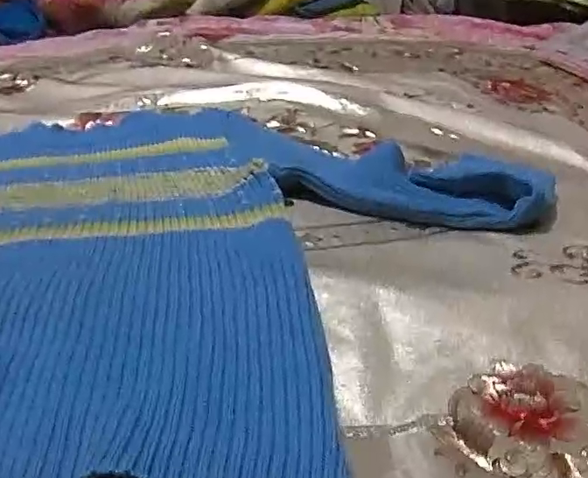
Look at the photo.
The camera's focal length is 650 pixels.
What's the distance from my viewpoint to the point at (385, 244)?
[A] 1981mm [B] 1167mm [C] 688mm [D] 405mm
D
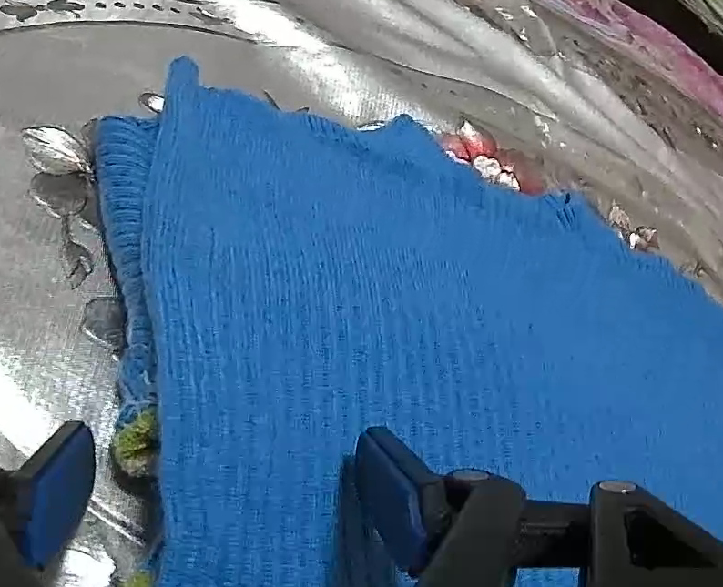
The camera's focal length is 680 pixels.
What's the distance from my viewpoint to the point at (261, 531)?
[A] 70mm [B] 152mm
B
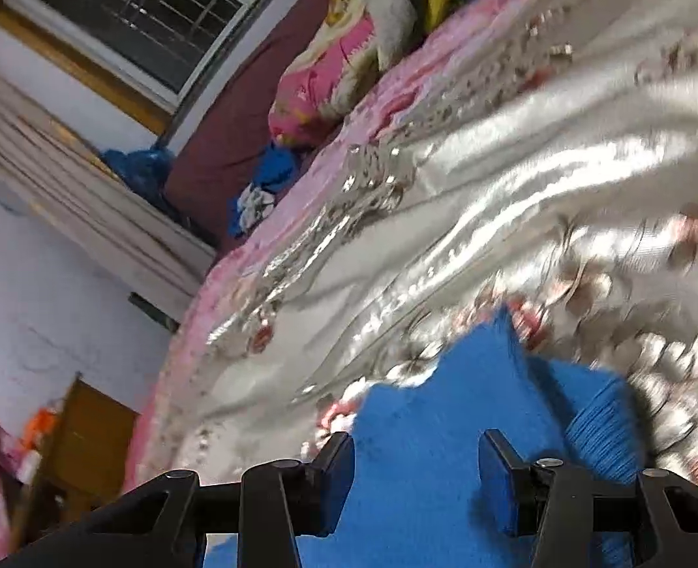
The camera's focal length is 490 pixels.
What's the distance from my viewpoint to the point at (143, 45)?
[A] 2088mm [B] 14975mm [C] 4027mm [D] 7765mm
A
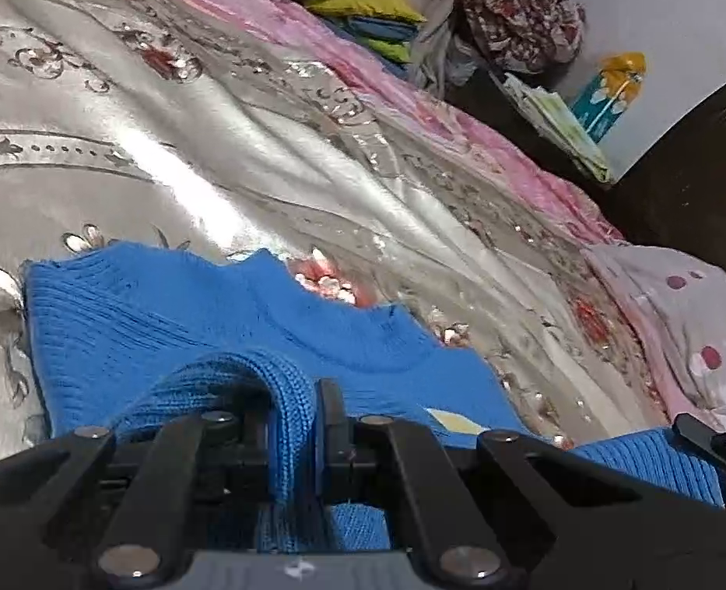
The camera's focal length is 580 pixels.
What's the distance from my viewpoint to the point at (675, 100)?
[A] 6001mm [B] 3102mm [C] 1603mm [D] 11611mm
C
